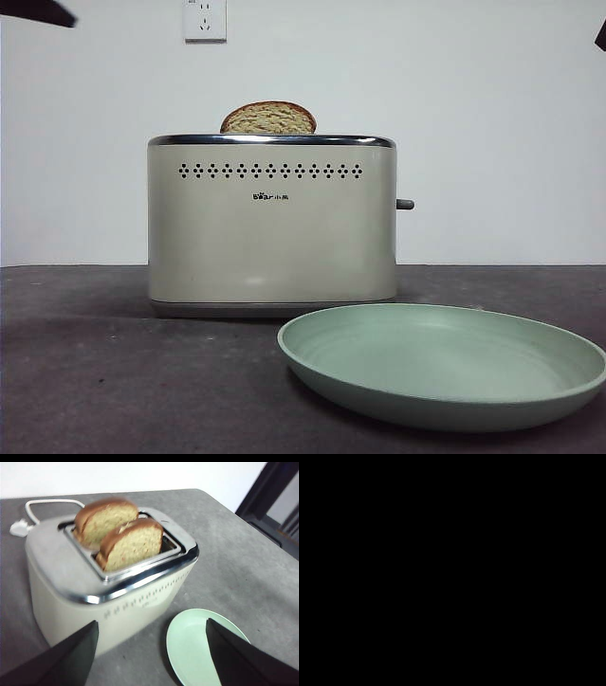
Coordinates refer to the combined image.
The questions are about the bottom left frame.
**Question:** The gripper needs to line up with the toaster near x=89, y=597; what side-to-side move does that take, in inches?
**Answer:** Best guess: 2.8 inches to the left.

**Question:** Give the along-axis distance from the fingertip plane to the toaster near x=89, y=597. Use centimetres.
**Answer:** About 10.3 centimetres, forward only.

